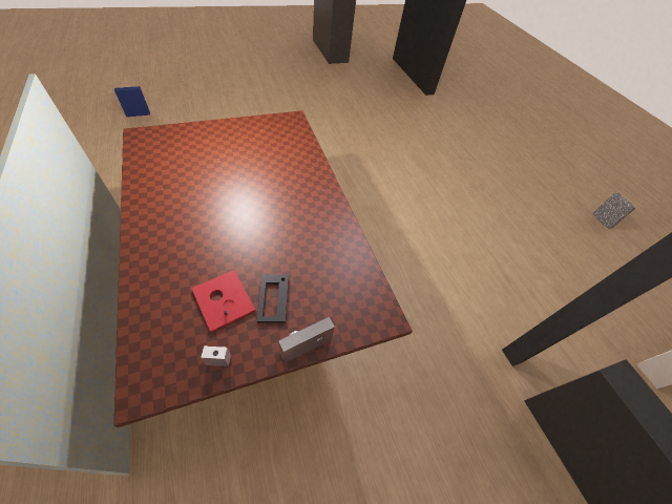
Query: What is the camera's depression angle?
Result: approximately 53°
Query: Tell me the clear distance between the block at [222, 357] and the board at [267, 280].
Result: approximately 119 mm
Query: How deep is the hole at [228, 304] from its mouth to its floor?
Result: approximately 4 mm
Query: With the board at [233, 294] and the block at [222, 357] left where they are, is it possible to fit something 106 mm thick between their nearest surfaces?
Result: no
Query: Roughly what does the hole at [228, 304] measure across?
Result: approximately 34 mm
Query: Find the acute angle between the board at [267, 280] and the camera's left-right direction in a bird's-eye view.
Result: approximately 88°
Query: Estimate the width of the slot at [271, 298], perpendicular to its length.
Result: approximately 43 mm
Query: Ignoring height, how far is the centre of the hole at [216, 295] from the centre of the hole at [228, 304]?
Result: approximately 53 mm
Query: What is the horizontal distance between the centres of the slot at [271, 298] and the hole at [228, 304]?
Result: approximately 131 mm
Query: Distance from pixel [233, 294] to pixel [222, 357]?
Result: approximately 228 mm
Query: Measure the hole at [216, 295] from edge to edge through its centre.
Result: approximately 41 mm
